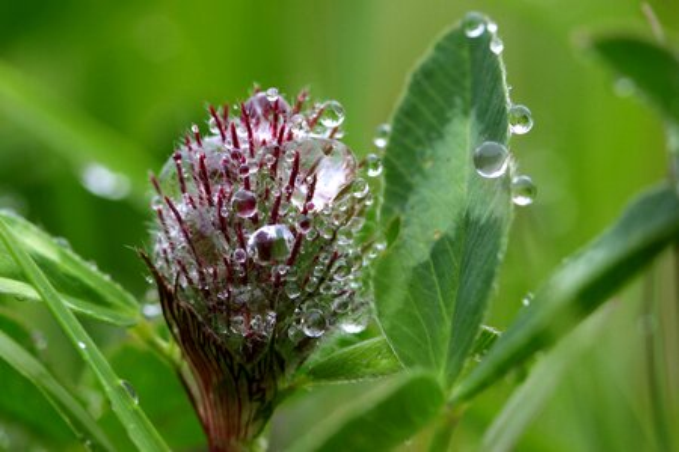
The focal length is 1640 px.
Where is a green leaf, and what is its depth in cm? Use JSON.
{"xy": [442, 205], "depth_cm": 10.3}
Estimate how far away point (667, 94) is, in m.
0.089
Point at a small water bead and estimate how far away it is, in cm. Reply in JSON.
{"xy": [270, 243], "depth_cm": 9.6}
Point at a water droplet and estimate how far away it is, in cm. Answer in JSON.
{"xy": [323, 169], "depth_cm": 10.1}
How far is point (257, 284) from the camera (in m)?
0.097
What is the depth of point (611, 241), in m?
0.087
